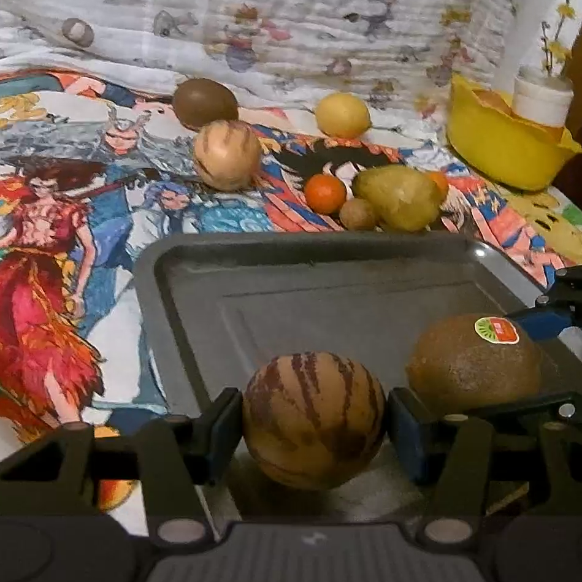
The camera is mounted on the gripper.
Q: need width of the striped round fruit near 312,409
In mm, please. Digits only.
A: 44
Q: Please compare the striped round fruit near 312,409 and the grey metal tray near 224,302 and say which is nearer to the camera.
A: striped round fruit
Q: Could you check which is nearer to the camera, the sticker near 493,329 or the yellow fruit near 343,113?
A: sticker
